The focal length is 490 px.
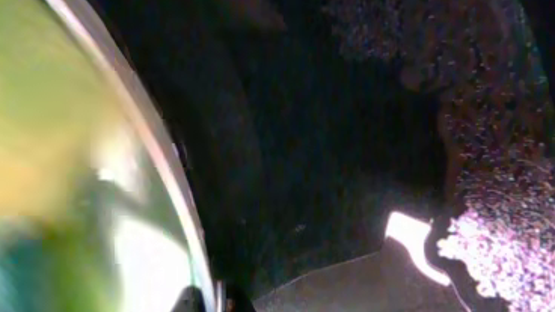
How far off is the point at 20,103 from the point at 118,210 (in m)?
0.030

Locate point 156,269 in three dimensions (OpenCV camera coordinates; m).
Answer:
(-0.026, 0.024, 0.104)

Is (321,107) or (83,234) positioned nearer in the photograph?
(321,107)

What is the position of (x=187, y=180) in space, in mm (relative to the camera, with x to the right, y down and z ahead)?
(-18, 5, 96)

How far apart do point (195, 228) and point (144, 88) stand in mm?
30

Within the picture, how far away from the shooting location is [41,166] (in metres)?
0.100

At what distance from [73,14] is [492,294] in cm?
9.4

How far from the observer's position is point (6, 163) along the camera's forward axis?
100mm

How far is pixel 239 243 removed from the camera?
99mm

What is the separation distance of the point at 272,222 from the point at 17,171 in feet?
0.186

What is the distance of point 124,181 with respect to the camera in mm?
100

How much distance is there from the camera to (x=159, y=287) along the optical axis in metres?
0.104

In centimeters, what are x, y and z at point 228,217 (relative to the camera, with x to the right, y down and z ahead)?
(-1.0, 1.2, 9.7)

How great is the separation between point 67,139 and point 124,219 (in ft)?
0.069

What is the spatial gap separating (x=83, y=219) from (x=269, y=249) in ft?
0.137

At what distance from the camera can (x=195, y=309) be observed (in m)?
0.083

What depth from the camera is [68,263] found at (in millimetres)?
108

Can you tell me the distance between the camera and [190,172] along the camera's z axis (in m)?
0.096

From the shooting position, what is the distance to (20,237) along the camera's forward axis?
10.6 centimetres
